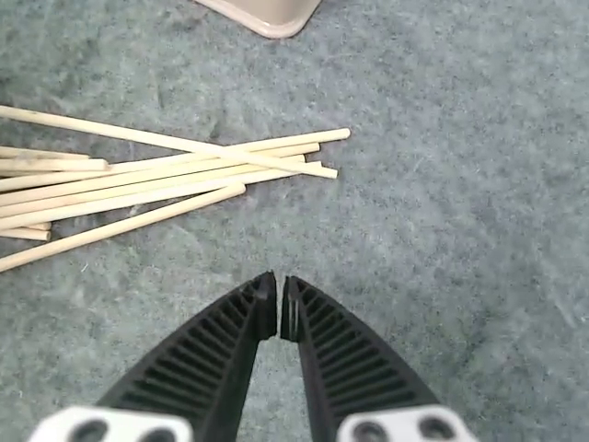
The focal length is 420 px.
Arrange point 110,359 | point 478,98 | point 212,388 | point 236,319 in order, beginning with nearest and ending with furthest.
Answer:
1. point 212,388
2. point 236,319
3. point 110,359
4. point 478,98

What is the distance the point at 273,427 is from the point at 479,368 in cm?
9.6

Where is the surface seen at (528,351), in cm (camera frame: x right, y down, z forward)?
(11.1, 6.2, 19.5)

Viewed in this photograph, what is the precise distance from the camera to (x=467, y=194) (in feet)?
0.70

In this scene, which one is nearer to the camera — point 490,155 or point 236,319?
point 236,319

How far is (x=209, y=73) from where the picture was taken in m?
0.23

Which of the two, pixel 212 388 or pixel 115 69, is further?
pixel 115 69

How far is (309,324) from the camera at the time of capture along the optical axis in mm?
111

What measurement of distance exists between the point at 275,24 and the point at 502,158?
140 millimetres

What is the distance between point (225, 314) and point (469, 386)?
0.437 feet

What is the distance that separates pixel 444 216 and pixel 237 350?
0.15 m

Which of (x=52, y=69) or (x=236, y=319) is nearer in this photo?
(x=236, y=319)

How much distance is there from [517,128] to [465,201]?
0.05 m

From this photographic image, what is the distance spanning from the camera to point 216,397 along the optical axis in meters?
0.08

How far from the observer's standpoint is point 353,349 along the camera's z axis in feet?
0.32

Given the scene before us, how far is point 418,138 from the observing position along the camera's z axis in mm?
221

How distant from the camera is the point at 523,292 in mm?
202

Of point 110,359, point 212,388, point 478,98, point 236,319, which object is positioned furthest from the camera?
point 478,98

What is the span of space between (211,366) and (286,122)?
0.15 metres

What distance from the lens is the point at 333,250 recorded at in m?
0.20

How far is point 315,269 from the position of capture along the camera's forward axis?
0.658ft

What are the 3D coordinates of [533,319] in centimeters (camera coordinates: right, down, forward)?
(11.5, 4.8, 19.9)

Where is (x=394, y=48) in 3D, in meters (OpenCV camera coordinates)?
(0.059, -0.096, 0.236)
